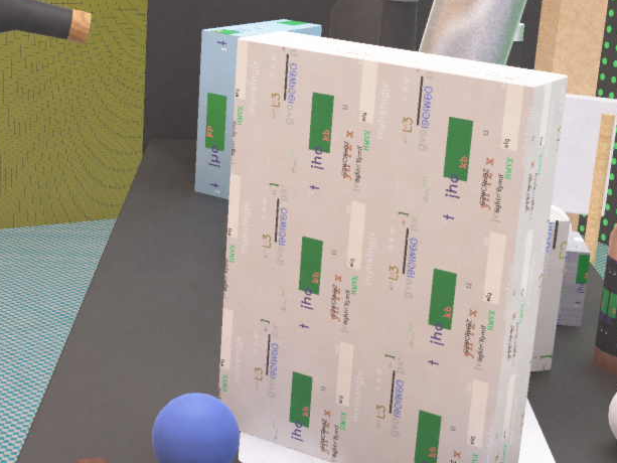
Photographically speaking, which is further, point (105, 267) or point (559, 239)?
point (105, 267)

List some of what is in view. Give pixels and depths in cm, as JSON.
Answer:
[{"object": "ball", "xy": [195, 434], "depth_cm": 81.8}, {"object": "box", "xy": [386, 252], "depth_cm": 82.8}]

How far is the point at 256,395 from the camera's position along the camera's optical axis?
0.907 meters

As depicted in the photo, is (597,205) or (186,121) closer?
(186,121)

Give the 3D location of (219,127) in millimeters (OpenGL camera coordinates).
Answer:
(-101, 119, -1491)

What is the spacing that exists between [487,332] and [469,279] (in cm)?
3.5

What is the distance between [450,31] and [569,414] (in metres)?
0.311

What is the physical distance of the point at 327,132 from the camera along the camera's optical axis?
2.729 ft

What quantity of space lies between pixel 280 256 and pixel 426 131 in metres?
0.141

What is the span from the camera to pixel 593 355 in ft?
3.615

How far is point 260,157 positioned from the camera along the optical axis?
863 millimetres

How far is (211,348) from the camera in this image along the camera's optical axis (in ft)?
3.504

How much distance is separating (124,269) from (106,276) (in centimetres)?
2.8

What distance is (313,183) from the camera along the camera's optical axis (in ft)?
2.774

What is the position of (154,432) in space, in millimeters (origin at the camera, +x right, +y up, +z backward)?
(-99, -128, -834)

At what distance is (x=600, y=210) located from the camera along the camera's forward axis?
281.2 centimetres

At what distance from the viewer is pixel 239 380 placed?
0.912 metres

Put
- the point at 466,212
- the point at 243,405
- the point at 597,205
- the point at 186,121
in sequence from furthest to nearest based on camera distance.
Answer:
the point at 597,205
the point at 186,121
the point at 243,405
the point at 466,212
